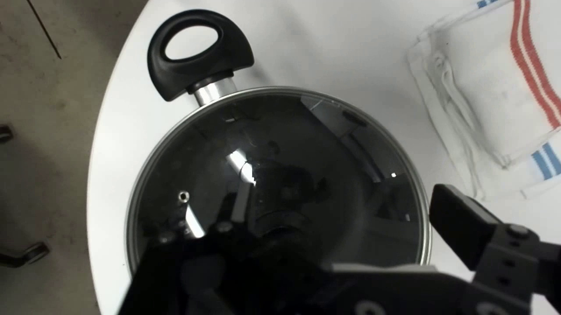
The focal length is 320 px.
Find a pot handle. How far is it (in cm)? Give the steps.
Location: (184, 75)
Endpoints: (148, 69), (240, 30)
Size in pixels = √((240 − 148)² + (69 − 30)²) = 100 px
True size ≈ 7.5 cm
Distance = focal length × true size ÷ size in pixels = 320 × 7.5 ÷ 100 = 24.0 cm
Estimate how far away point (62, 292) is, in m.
1.122
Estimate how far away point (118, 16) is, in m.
1.075
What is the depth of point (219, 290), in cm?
11.3
